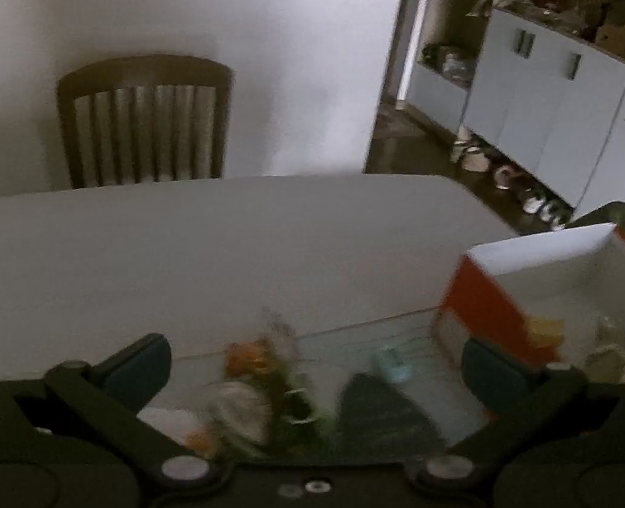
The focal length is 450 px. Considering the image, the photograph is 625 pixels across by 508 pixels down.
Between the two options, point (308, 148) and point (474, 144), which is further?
point (474, 144)

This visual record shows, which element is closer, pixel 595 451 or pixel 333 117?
pixel 595 451

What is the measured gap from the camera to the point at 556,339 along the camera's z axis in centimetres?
41.7

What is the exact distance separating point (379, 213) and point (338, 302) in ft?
0.623

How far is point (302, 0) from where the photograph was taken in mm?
1109

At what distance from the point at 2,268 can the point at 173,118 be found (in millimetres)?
774

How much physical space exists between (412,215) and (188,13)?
2.740 ft

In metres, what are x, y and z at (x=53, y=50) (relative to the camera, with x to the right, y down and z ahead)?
(-0.669, -0.512, 0.928)

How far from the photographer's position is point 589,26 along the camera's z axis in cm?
183.1

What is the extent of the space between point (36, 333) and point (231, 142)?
3.412 ft

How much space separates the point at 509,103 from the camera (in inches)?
88.22

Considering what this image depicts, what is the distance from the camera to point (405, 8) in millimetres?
2780

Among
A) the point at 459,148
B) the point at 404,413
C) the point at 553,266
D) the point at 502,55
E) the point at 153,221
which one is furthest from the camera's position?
the point at 459,148

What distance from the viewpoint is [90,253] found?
1.527 feet

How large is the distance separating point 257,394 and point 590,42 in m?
2.261

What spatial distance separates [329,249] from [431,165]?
216.2 cm

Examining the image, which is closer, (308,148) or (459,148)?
(308,148)

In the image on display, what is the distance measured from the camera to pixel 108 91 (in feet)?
3.153

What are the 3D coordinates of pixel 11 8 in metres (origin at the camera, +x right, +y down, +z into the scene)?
(-0.755, -0.598, 0.804)

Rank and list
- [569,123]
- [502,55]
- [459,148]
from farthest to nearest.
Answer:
[459,148], [502,55], [569,123]

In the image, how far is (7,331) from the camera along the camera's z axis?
360 mm

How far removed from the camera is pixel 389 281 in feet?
1.654

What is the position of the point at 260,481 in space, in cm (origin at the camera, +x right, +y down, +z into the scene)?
(-0.8, 3.2, 5.8)
